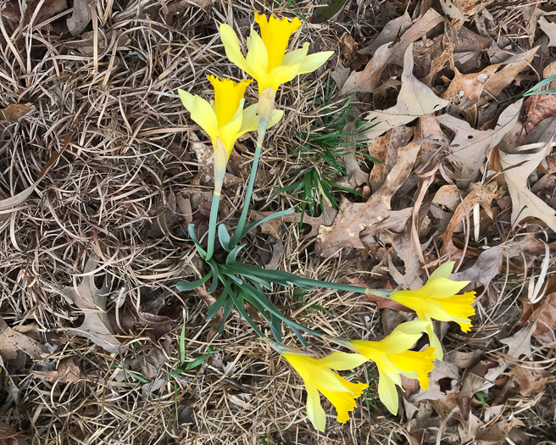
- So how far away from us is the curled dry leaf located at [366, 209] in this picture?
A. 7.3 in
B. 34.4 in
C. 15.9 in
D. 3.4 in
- C.
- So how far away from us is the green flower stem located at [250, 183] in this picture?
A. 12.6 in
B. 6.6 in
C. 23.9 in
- A.
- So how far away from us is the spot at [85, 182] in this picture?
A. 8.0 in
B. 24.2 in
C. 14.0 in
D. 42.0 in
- C.
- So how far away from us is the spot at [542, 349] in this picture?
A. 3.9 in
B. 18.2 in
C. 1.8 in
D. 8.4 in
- B.
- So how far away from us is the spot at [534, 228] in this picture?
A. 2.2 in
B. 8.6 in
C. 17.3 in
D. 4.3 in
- C.
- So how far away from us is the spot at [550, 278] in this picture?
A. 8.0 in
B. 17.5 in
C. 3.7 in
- B.
